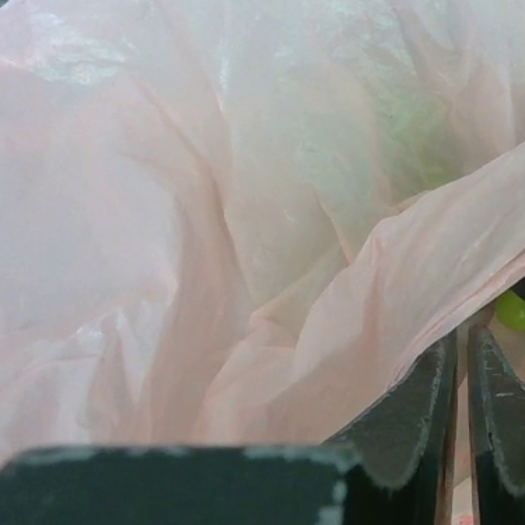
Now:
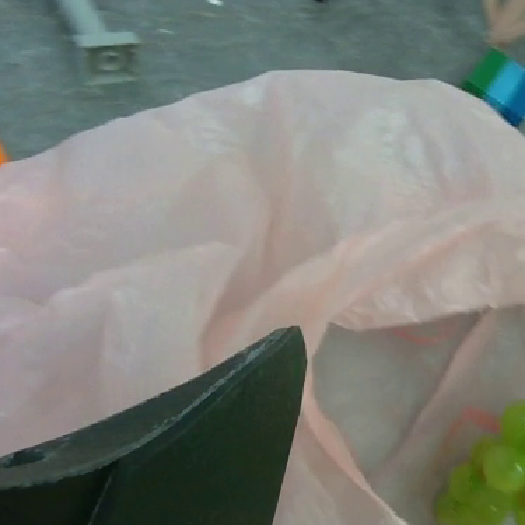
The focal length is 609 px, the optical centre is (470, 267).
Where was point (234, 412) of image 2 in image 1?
on the gripper
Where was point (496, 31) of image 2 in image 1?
out of view
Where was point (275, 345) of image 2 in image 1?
on the gripper
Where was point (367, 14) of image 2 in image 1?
out of view
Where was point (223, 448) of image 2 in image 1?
on the gripper
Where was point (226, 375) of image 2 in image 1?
on the gripper
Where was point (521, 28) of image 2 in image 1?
out of view
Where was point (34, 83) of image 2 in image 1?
out of view
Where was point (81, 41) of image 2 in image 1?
out of view
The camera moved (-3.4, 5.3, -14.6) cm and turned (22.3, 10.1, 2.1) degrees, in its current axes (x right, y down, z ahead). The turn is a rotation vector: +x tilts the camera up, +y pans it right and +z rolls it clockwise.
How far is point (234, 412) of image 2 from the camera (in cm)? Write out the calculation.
In image 1: it moves with the camera, so can't triangulate
Depth ≈ 10.3 cm
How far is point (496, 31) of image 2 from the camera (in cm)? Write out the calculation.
In image 1: out of view, so can't triangulate
Depth ≈ 53.6 cm
